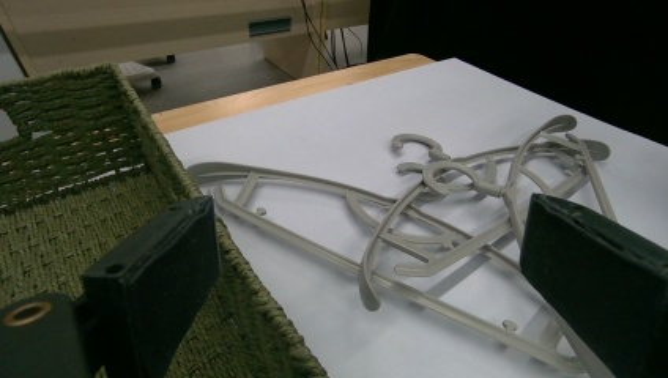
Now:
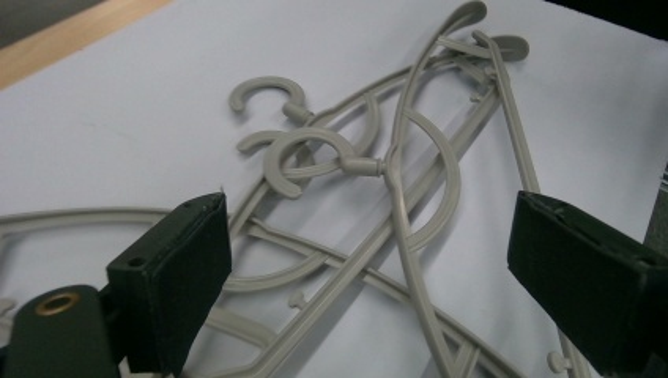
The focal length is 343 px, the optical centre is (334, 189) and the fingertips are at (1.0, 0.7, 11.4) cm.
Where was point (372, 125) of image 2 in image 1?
[491, 173]
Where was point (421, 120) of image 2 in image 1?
[530, 174]
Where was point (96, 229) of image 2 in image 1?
[308, 192]
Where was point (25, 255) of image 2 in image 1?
[264, 194]
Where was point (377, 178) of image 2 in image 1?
[497, 199]
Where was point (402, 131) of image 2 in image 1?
[517, 176]
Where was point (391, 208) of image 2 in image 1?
[509, 215]
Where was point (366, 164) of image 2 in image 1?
[492, 187]
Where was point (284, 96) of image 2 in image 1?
[426, 149]
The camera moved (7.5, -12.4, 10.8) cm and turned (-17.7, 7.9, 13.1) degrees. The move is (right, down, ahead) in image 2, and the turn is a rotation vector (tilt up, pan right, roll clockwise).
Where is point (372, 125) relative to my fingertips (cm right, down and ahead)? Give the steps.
Match in image 1: (491, 173)
Lens distortion: small
Corrected for the turn = (491, 173) rotated by (17.7, -7.9, -13.1) degrees = (427, 34)
Shift in y = 34 − 125 = -91 px
Pixels from centre = 34 − 189 = -155 px
Depth = (focal length × move down − pixels from centre × move ahead) / shift = (343 × (-12.4) − (-155) × 10.8) / (-91) = (-4253.2 − (-1674)) / (-91) = -2579.2 / (-91) = 28.3 cm
Right of the camera = (x − centre x) × depth / focal length = (372 − 334) × 28.3 / 343 = 3.1 cm
Down from the camera = (y − centre y) × depth / focal length = (125 − 189) × 28.3 / 343 = -5.3 cm
From the fingertips = (right, down, depth) − fingertips = (3.1, -5.3, 28.3) − (1.0, 0.7, 11.4) = (2.1, -6.0, 16.9) cm
Would closing now pinch that exact spot? no
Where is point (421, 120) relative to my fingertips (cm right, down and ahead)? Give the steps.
Match in image 1: (530, 174)
Lens distortion: small
Corrected for the turn = (530, 174) rotated by (17.7, -7.9, -13.1) degrees = (464, 28)
Shift in y = 28 − 120 = -92 px
Pixels from centre = 28 − 189 = -161 px
Depth = (focal length × move down − pixels from centre × move ahead) / shift = (343 × (-12.4) − (-161) × 10.8) / (-92) = (-4253.2 − (-1738.8)) / (-92) = -2514.4 / (-92) = 27.3 cm
Right of the camera = (x − centre x) × depth / focal length = (421 − 334) × 27.3 / 343 = 6.9 cm
Down from the camera = (y − centre y) × depth / focal length = (120 − 189) × 27.3 / 343 = -5.5 cm
From the fingertips = (right, down, depth) − fingertips = (6.9, -5.5, 27.3) − (1.0, 0.7, 11.4) = (5.9, -6.2, 15.9) cm
Would closing now pinch that exact spot? no
